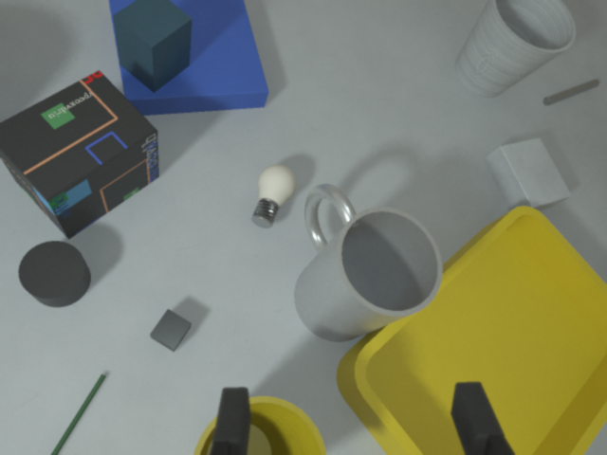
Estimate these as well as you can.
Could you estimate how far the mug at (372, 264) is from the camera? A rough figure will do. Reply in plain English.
The mug at (372, 264) has a depth from the camera of 35 centimeters.
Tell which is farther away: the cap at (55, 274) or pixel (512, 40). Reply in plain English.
Between the cap at (55, 274) and pixel (512, 40), the object deeper in the scene is pixel (512, 40).
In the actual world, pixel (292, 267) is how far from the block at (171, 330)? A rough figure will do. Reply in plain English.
The estimated distance from the block at (171, 330) to pixel (292, 267) is 10 centimeters.
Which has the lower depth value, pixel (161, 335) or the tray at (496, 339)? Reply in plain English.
Out of pixel (161, 335) and the tray at (496, 339), closest to the camera is pixel (161, 335).
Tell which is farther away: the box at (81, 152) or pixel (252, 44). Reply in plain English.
Of the two, the box at (81, 152) and pixel (252, 44), the farther is pixel (252, 44).
